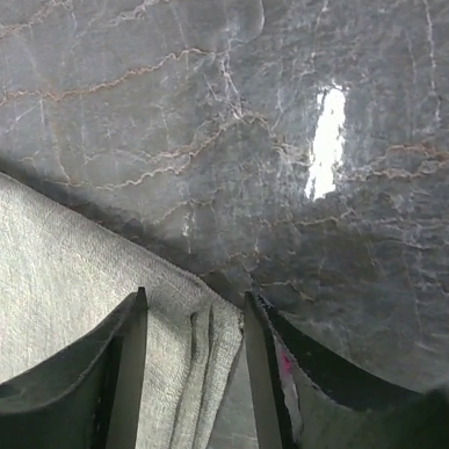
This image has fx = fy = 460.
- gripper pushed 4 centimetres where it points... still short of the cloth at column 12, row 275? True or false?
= true
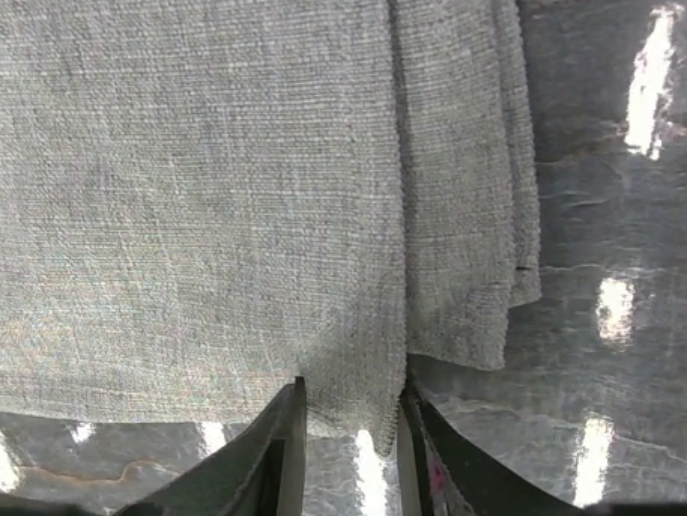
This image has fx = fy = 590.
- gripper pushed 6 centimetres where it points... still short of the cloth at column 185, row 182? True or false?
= false
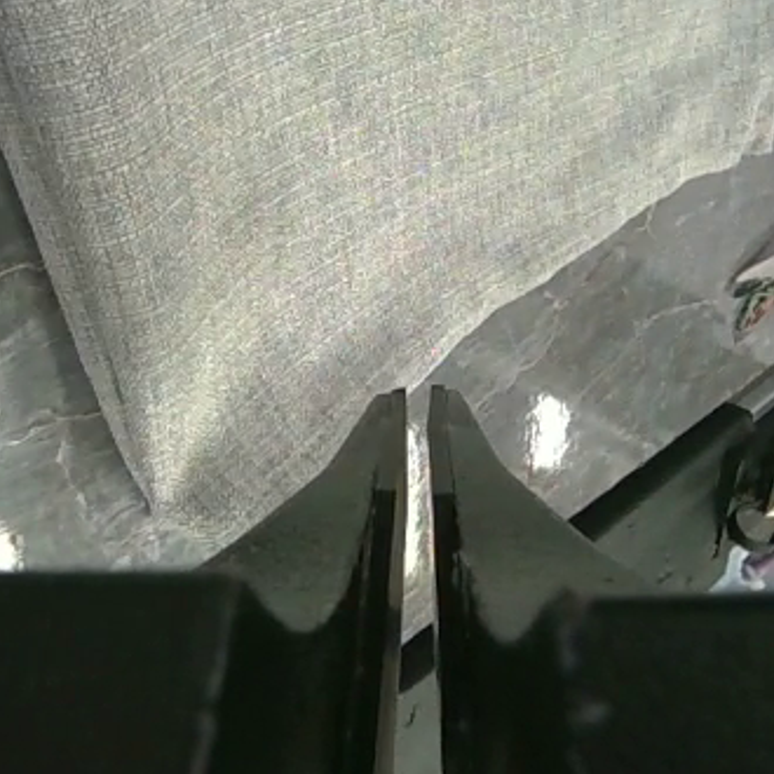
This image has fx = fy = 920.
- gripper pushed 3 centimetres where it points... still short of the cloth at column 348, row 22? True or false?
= true
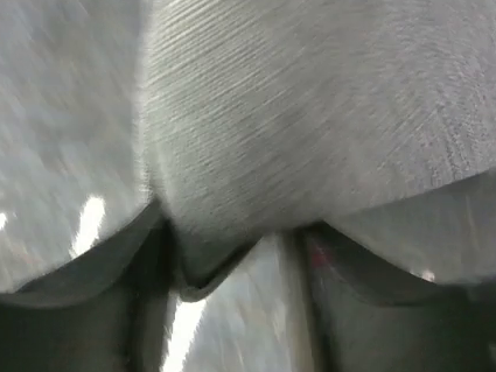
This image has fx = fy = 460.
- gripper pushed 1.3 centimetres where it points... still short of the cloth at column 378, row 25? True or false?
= true
